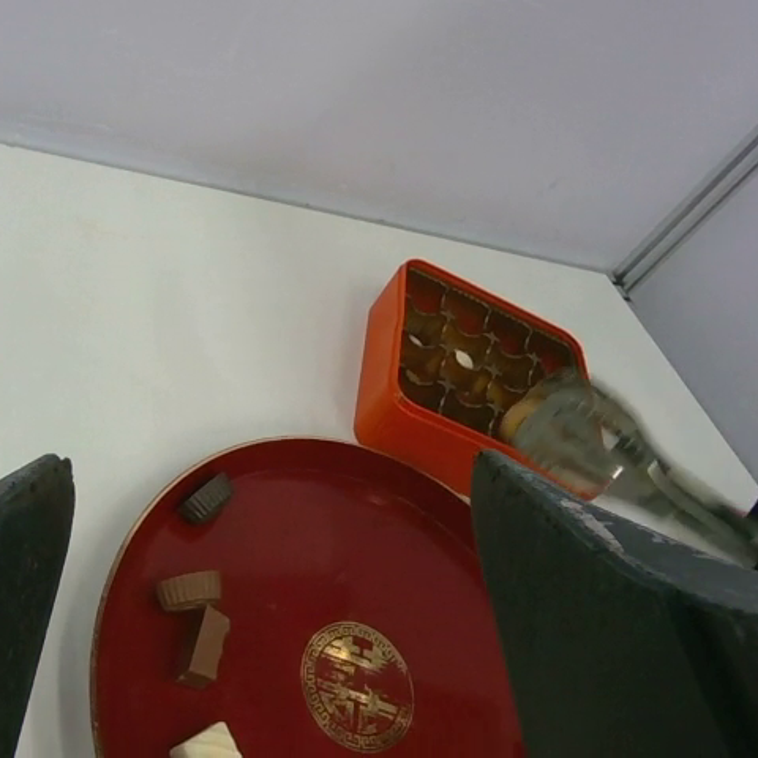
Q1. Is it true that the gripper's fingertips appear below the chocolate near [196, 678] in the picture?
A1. No.

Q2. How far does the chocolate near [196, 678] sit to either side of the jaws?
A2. It comes to 1.5 inches left.

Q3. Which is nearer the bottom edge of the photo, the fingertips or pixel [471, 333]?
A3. The fingertips are closer to the bottom edge than pixel [471, 333].

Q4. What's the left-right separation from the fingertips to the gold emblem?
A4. It comes to 1.7 inches right.

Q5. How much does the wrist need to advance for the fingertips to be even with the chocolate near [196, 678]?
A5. Estimated 0.7 inches.

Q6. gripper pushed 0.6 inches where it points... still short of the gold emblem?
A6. Yes

